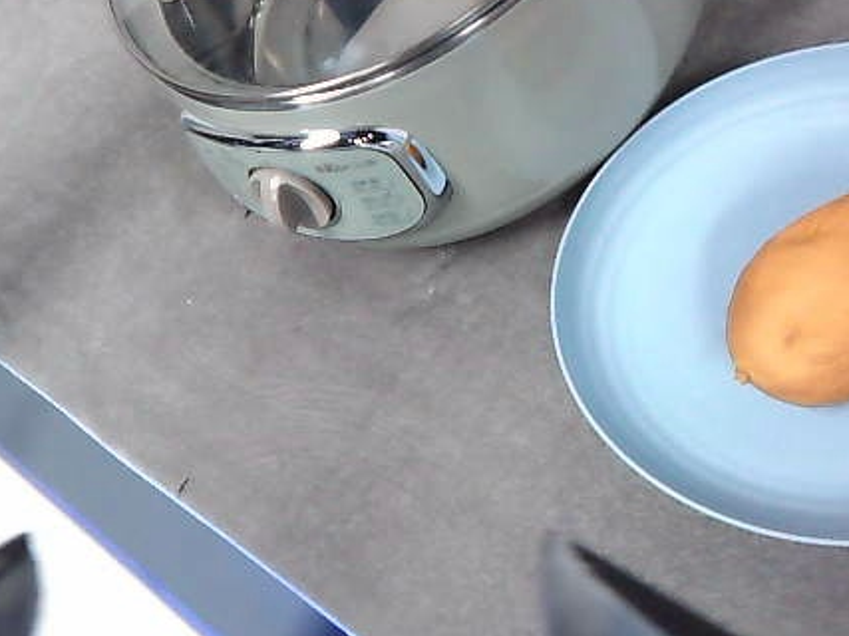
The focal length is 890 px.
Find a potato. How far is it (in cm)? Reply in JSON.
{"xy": [828, 297], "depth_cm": 29.9}
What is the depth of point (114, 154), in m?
0.572
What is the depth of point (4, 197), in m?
0.608
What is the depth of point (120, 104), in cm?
58.5
